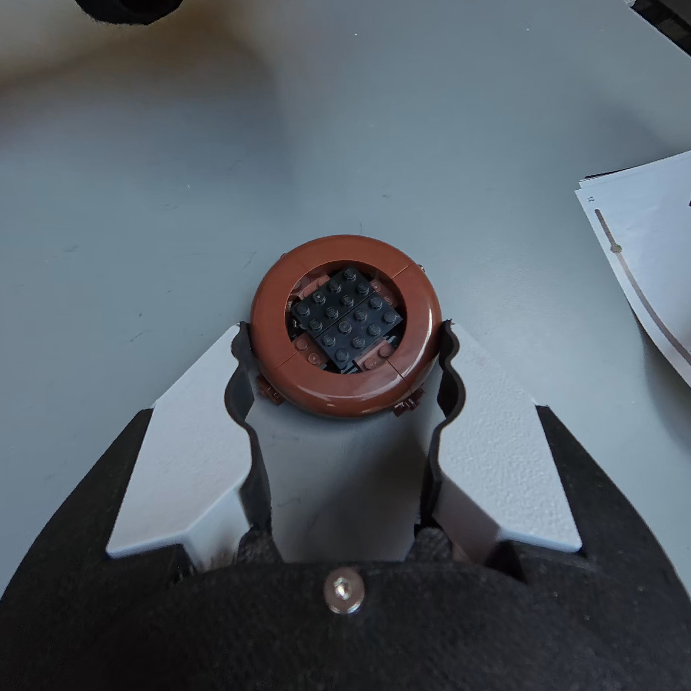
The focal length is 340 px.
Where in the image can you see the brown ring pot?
[345,325]

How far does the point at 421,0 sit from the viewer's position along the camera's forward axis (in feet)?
0.72

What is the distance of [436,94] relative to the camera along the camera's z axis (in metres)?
0.20

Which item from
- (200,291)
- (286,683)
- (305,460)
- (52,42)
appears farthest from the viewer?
(52,42)

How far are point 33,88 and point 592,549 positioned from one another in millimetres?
312

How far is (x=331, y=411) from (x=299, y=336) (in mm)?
33

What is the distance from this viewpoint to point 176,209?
173 millimetres

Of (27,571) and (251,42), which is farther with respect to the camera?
(251,42)

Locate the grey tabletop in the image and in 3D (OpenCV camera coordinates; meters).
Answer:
(162, 164), at (-0.095, -0.093, 0.181)

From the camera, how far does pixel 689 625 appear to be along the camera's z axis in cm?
4.8

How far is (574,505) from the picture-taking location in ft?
0.21

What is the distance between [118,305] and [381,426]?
13.0 centimetres

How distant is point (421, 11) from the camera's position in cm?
21.6

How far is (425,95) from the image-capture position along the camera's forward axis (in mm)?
195

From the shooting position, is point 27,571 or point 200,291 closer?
point 27,571

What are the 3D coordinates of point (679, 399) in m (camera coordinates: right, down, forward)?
(0.143, 0.023, 0.145)

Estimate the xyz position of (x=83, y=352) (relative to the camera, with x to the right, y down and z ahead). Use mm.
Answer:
(-114, 3, 151)

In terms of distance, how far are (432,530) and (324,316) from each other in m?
0.09

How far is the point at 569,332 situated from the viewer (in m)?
0.15
